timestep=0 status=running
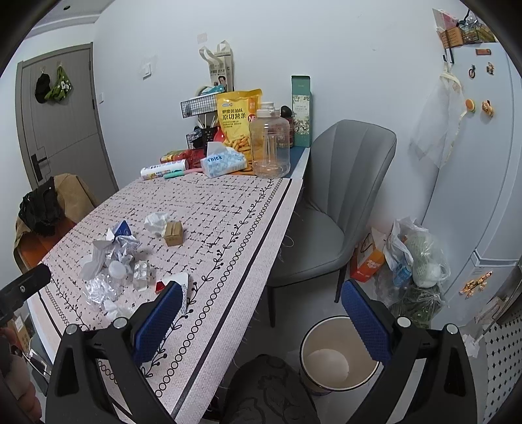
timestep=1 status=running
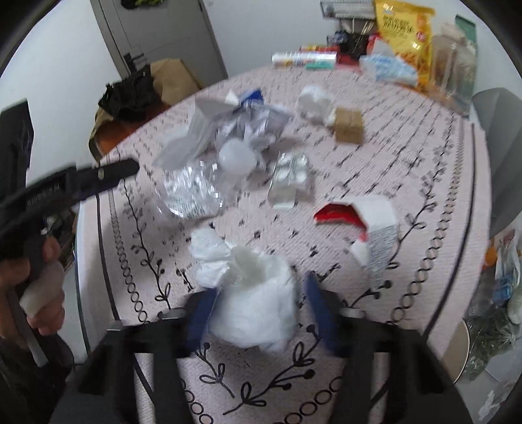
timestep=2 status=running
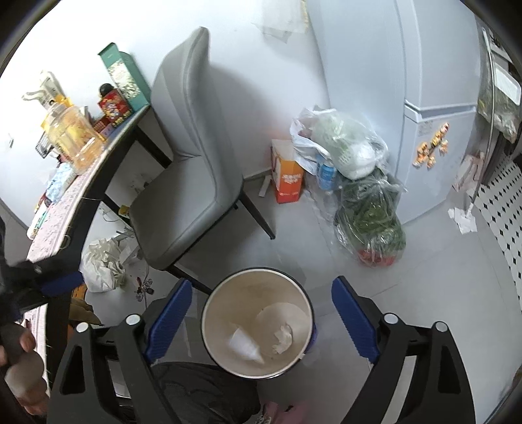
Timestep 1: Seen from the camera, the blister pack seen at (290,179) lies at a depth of 14.4 centimetres.
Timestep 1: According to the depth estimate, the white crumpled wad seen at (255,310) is 10.3 centimetres from the camera.
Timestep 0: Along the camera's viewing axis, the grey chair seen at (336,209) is 86.5 centimetres out.
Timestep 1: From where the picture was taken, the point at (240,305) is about 10.5 centimetres away.
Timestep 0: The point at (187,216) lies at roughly 44.7 centimetres from the camera.
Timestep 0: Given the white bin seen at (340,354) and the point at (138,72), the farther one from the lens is the point at (138,72).
